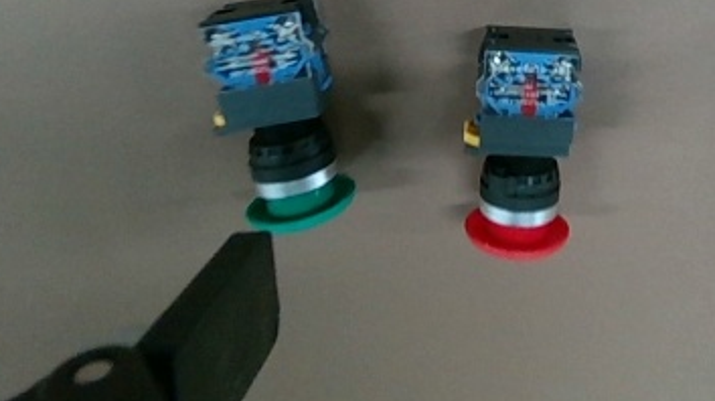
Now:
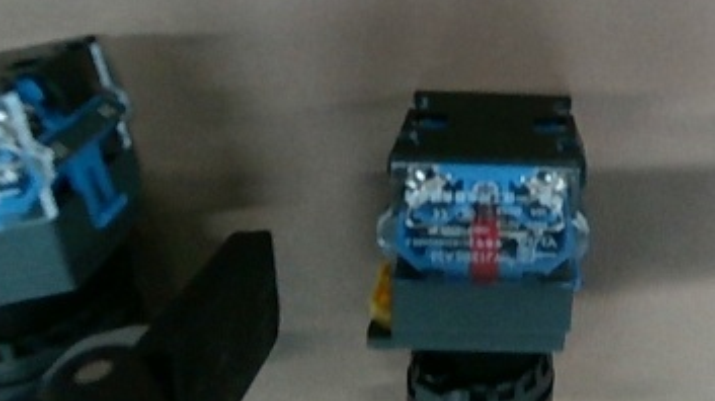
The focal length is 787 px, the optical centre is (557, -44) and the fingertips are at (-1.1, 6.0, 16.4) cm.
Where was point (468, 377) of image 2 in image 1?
[517, 171]
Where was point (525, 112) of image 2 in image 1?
[549, 35]
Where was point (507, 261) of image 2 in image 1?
[541, 105]
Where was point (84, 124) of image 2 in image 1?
[315, 35]
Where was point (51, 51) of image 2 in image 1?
out of view
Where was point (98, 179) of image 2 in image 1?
[321, 65]
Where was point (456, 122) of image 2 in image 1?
[513, 38]
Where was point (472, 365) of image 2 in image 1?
[519, 164]
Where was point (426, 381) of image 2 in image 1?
[495, 171]
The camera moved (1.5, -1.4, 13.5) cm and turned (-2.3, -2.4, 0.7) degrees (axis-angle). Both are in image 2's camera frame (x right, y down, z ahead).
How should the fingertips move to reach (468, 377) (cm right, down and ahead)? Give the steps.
In image 1: (517, 171)
Lens distortion: small
Without the rotation = (517, 171) rotated by (2.3, 2.4, -0.7) degrees = (553, 137)
Parallax in y = 137 - 377 = -240 px
Pixels from centre = 137 - (-44) = 181 px
Depth = (focal length * move down - pixels from centre * move ahead) / parallax = (787 * (-1.4) - 181 * 13.5) / (-240) = (-1101.8 - 2443.5) / (-240) = -3545.3 / (-240) = 14.8 cm
Right of the camera = (x - centre x) * depth / focal length = (468 - 557) * 14.8 / 787 = -1.7 cm
Down from the camera = (y - centre y) * depth / focal length = (377 - (-44)) * 14.8 / 787 = 7.9 cm
Offset = (right, down, depth) - fingertips = (-1.7, 7.9, 14.8) - (-1.1, 6.0, 16.4) = (-0.6, 1.9, -1.6) cm
Between the fingers? no
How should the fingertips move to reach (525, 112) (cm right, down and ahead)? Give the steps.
In image 1: (549, 35)
Lens distortion: small
Without the rotation = (549, 35) rotated by (2.3, 2.4, -0.7) degrees = (583, 3)
Parallax in y = 3 - 112 = -109 px
Pixels from centre = 3 - (-44) = 47 px
Depth = (focal length * move down - pixels from centre * move ahead) / parallax = (787 * (-1.4) - 47 * 13.5) / (-109) = (-1101.8 - 634.5) / (-109) = -1736.3 / (-109) = 15.9 cm
Right of the camera = (x - centre x) * depth / focal length = (525 - 557) * 15.9 / 787 = -0.6 cm
Down from the camera = (y - centre y) * depth / focal length = (112 - (-44)) * 15.9 / 787 = 3.2 cm
Offset = (right, down, depth) - fingertips = (-0.6, 3.2, 15.9) - (-1.1, 6.0, 16.4) = (0.5, -2.8, -0.5) cm
Between the fingers? no
